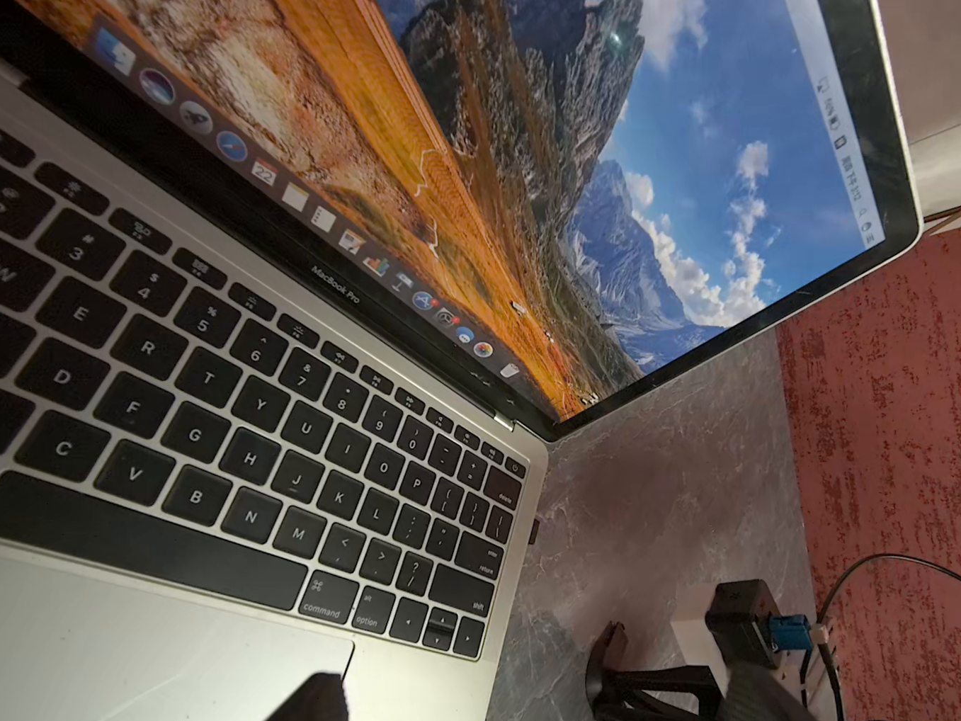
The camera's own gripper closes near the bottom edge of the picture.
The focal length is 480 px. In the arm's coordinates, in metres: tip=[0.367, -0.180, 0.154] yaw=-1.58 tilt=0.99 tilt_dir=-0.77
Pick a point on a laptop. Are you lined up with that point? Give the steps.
Laptop: at (275, 258)
Going straight down, the gripper lands at: (291, 606)
Gap right in the image ~ -0.017 m
Gap up in the image ~ 0.131 m
Image right, in the arm's axes = (cos(yaw), sin(yaw)) = (cos(-1.58), sin(-1.58)) = (-0.009, -1.000)
Image up, in the arm's axes = (-sin(yaw), cos(yaw)) = (1.000, -0.009)
Move = gap right * image right + gap up * image up = -0.017 * (-0.009, -1.000) + 0.131 * (1.000, -0.009) = (0.131, 0.016) m
Goal = tip + move = (0.367, -0.180) + (0.131, 0.016) = (0.498, -0.164) m
Length of the move = sqrt(0.131**2 + 0.016**2) = 0.132 m
Lined up (within 0.02 m)? 0.132 >= 0.02, so no
